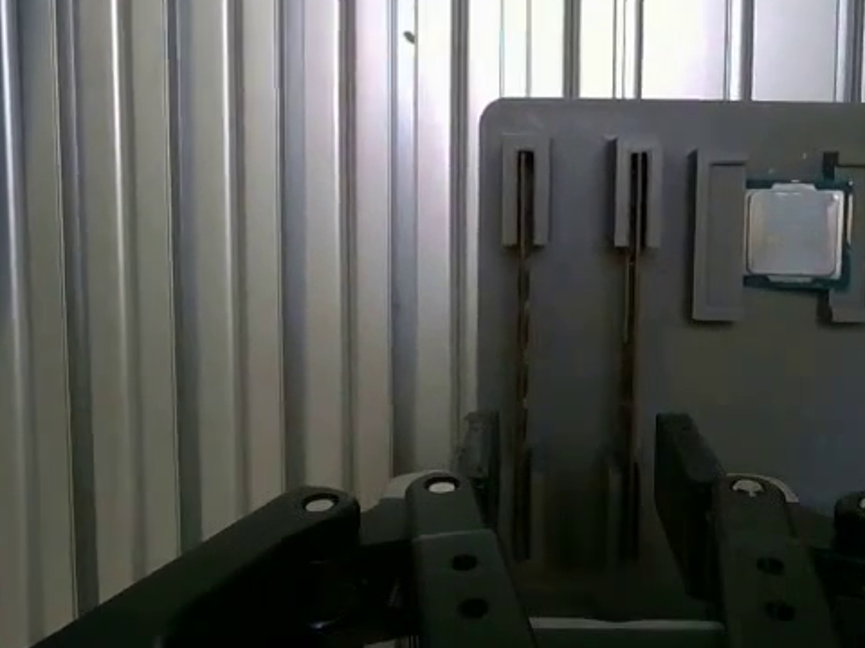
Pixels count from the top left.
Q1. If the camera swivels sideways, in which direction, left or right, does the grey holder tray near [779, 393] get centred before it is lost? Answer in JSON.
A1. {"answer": "right"}

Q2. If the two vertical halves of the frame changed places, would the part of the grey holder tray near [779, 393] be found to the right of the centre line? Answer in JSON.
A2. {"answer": "no"}

